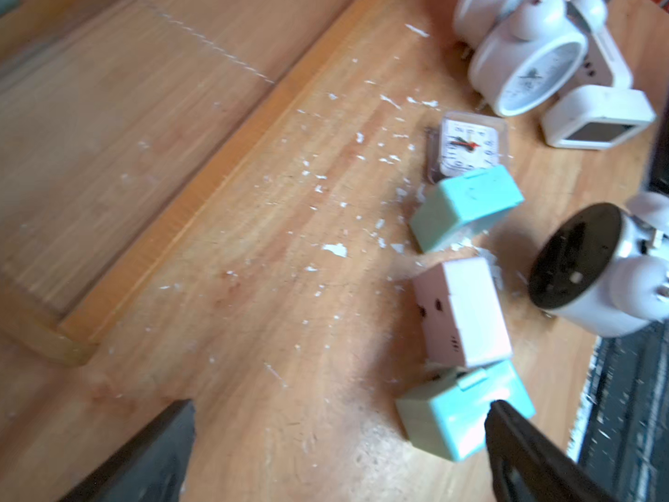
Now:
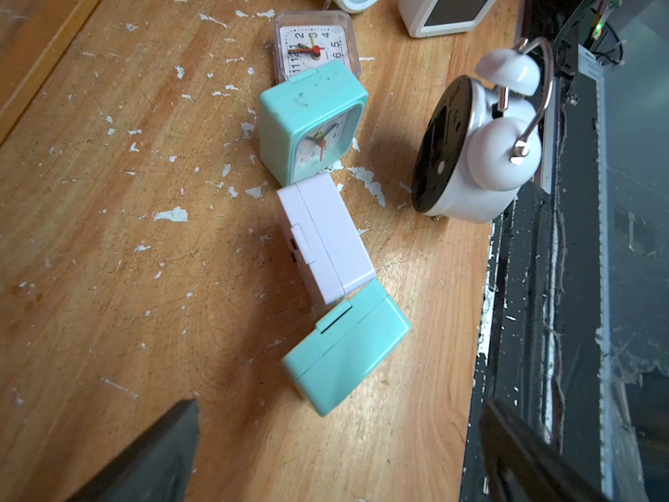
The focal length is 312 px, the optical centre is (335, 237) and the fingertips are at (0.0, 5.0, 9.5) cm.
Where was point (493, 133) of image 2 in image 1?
[643, 267]
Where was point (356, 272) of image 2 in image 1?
[493, 350]
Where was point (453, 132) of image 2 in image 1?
[594, 251]
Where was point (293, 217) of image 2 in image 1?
[452, 287]
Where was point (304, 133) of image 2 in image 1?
[469, 221]
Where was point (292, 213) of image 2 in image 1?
[452, 284]
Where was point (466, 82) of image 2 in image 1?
[615, 211]
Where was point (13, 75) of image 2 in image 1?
[264, 124]
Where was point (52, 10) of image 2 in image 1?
[295, 81]
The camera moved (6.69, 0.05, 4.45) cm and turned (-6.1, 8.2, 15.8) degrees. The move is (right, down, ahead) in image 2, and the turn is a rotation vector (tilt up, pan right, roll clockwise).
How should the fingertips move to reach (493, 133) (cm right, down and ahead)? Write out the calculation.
Match in image 1: (643, 267)
Lens distortion: small
Without the rotation = (643, 267) rotated by (6.1, -8.2, -15.8) degrees = (561, 162)
Parallax in x = 561 − 493 = 68 px
Pixels from centre = 561 − 335 = 226 px
Depth = (focal length × move right − pixels from centre × move ahead) ÷ parallax = (312 × 6.69 − 226 × 4.45) ÷ 68 = (2087.28 − 1005.7) ÷ 68 = 1081.58 ÷ 68 = 15.9 cm
Right of the camera ≈ 8.1 cm
Down from the camera ≈ -5.0 cm
Offset = (right, down, depth) − fingertips = (8.1, -5.0, 15.9) − (0.0, 5.0, 9.5) = (8.1, -10.0, 6.4) cm
Would the fingertips close on that exact spot? no
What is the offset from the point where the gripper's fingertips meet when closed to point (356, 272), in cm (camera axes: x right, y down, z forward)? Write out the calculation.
Match in image 1: (493, 350)
Lens distortion: small
Without the rotation = (493, 350) rotated by (6.1, -8.2, -15.8) degrees = (456, 271)
Parallax in x = 456 − 356 = 100 px
Pixels from centre = 456 − 335 = 121 px
Depth = (focal length × move right − pixels from centre × move ahead) ÷ parallax = (312 × 6.69 − 121 × 4.45) ÷ 100 = (2087.28 − 538.45) ÷ 100 = 1548.83 ÷ 100 = 15.5 cm
Right of the camera = (x − centre x) × depth ÷ focal length = (356 − 335) × 15.5 ÷ 312 = 1.0 cm
Down from the camera = (y − centre y) × depth ÷ focal length = (272 − 237) × 15.5 ÷ 312 = 1.7 cm
Offset = (right, down, depth) − fingertips = (1.0, 1.7, 15.5) − (0.0, 5.0, 9.5) = (1.0, -3.3, 6.0) cm
Would the fingertips close on that exact spot? no
